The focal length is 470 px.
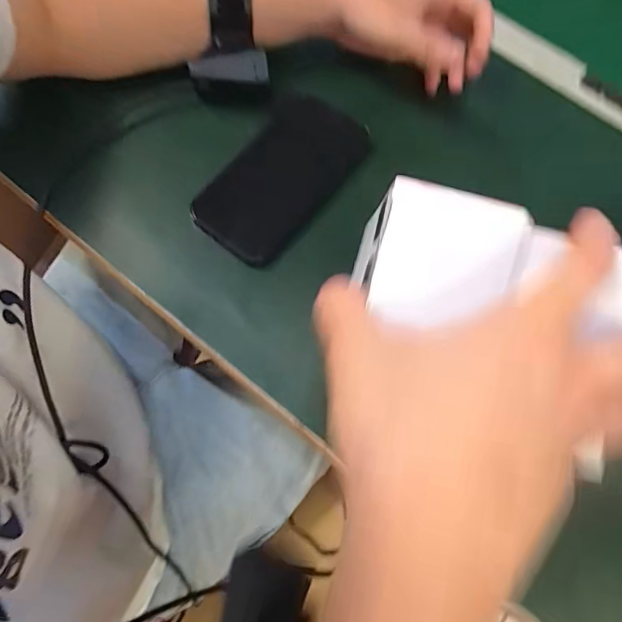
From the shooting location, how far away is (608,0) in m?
0.818

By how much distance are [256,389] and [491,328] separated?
0.694ft

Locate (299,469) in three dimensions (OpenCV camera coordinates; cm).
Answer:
(-1.2, 16.3, 48.5)

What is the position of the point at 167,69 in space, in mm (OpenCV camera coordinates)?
(-125, -211, 413)

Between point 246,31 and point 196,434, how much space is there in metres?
0.379

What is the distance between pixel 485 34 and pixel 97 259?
37.8 cm

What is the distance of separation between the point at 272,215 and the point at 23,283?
20.7 centimetres

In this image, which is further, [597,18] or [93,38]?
[597,18]

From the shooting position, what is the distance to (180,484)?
472mm

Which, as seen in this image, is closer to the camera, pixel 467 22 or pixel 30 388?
pixel 30 388

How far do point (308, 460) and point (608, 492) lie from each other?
0.324 metres

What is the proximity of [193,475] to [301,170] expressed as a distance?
316 mm

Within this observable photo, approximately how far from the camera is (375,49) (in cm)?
42.2

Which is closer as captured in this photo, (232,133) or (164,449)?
(232,133)

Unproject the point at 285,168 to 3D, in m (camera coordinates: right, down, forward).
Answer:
(-0.022, -0.123, 0.409)

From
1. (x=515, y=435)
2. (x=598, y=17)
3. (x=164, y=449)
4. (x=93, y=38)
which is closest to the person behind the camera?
(x=515, y=435)

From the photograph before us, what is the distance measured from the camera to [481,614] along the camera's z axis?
0.537 feet

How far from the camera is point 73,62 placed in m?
0.405

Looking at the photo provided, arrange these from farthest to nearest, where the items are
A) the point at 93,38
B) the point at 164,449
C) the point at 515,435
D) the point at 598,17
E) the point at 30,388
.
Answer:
1. the point at 598,17
2. the point at 164,449
3. the point at 93,38
4. the point at 30,388
5. the point at 515,435

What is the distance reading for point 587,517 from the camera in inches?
20.03

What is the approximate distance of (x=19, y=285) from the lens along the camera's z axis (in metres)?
0.375

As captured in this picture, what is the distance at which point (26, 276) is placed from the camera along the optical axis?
0.382 metres

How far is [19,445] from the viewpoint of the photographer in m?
0.328
